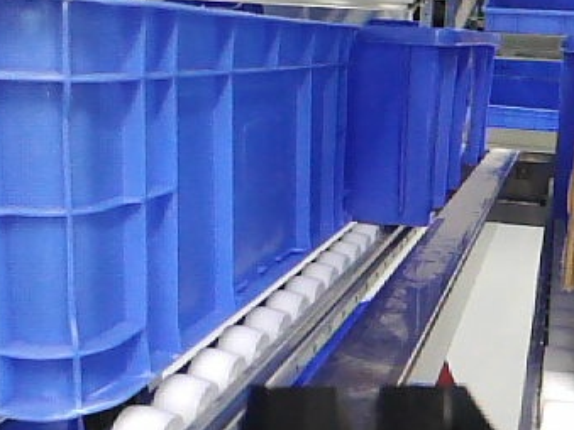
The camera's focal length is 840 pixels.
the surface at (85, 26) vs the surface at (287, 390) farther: the surface at (85, 26)
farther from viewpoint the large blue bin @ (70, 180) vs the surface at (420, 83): the surface at (420, 83)
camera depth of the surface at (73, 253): 36.8cm
